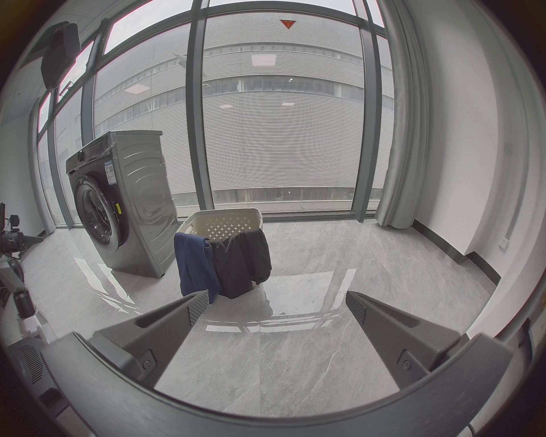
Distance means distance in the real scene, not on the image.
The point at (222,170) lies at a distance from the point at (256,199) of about 39.9 cm.
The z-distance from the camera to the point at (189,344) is 42.9 cm.
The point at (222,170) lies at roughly 121.0 cm from the camera.
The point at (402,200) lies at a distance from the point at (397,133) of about 57.4 cm.
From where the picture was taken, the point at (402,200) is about 104.5 cm away.
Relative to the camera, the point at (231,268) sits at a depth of 55.8 cm.
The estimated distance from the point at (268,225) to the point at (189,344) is 102.5 cm.
